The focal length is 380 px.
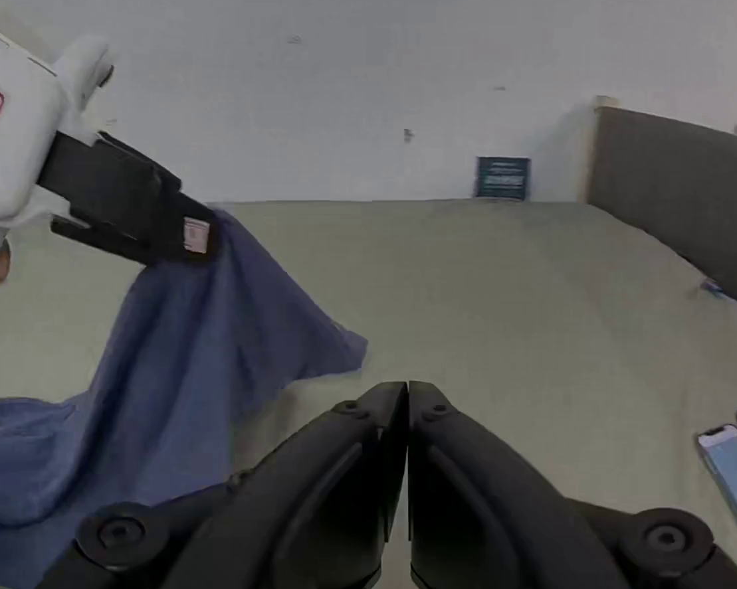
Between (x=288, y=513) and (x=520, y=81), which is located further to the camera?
(x=520, y=81)

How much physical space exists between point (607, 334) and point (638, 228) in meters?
0.46

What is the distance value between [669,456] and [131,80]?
146.7 cm

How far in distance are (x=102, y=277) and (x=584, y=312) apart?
2.858ft

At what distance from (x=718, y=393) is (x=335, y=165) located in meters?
1.04

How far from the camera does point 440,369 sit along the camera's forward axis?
45.4cm

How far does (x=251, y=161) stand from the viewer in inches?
41.08

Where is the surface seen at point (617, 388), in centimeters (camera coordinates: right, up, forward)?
(29.6, -12.9, 38.9)

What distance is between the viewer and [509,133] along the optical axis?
39.65 inches

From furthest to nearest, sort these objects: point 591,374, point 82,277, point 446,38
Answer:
point 446,38 > point 82,277 > point 591,374

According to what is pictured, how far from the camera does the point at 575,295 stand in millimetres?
562

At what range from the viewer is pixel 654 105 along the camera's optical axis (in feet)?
3.07

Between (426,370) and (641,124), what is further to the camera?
(641,124)

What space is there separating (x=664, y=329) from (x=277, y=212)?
0.91m

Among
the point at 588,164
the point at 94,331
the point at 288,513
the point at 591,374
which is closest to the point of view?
the point at 288,513

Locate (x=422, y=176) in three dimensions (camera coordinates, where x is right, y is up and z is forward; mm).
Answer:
(160, 351, 1077)

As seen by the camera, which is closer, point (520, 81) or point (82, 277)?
point (82, 277)

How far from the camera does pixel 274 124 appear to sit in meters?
0.99

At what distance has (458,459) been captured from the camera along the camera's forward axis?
75 mm

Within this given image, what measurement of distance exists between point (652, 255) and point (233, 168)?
112.2cm

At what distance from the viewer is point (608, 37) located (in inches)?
32.57

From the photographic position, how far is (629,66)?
0.87 metres

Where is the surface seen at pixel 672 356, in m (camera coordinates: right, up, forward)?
(0.410, -0.107, 0.407)
